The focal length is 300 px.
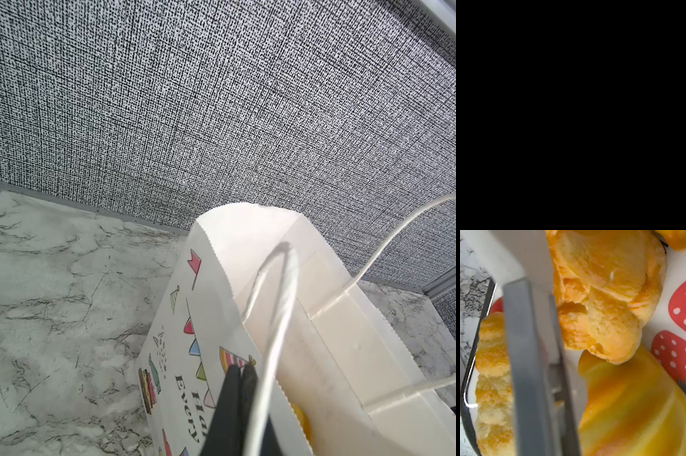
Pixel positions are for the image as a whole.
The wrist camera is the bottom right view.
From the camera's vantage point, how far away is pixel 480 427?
227 mm

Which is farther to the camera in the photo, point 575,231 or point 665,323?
point 665,323

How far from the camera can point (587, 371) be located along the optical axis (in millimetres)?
185

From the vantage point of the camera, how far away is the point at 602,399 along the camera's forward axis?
0.559 ft

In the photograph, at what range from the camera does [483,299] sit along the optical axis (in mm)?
276

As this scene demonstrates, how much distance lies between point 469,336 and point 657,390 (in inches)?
7.34

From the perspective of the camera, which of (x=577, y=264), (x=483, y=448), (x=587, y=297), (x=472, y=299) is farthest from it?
(x=472, y=299)

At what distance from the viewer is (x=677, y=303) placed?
0.560 ft

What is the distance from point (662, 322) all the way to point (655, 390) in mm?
39

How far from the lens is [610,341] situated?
0.16 m

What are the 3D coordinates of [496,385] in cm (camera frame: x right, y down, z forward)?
(-4.4, 2.3, 21.9)

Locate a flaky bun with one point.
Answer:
[604,274]

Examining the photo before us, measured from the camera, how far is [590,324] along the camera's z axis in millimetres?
160

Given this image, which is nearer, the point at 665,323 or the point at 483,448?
the point at 665,323

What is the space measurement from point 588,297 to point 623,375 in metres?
0.04

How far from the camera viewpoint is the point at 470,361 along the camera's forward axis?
27.1cm

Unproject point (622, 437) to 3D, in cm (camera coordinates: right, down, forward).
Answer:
(2.6, 4.4, 16.2)
